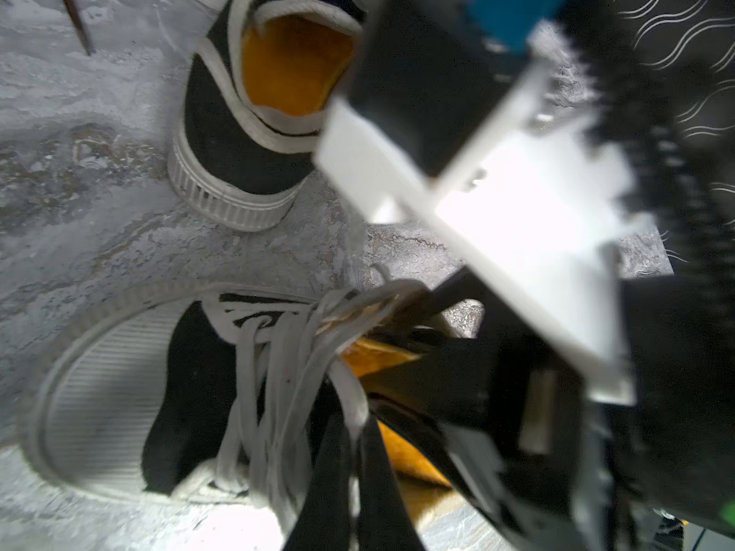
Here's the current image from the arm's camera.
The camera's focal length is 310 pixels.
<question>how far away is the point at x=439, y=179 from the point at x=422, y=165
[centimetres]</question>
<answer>0.5 centimetres</answer>
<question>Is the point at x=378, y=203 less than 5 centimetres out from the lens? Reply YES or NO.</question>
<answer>NO</answer>
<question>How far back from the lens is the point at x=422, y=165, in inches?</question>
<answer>2.7 inches</answer>
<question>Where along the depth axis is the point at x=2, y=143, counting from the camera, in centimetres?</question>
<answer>14.2 centimetres</answer>
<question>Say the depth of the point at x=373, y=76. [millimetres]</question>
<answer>67 millimetres</answer>
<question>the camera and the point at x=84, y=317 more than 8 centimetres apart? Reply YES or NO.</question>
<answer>YES</answer>
